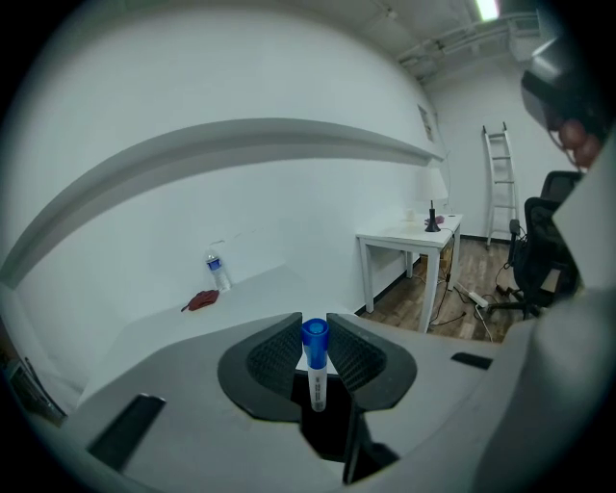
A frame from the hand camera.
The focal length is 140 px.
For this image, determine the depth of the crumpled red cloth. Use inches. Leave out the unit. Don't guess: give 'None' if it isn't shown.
19.4
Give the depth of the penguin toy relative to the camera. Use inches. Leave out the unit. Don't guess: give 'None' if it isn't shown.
None
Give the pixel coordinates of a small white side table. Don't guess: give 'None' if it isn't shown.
column 409, row 238
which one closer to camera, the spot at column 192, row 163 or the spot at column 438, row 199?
spot at column 192, row 163
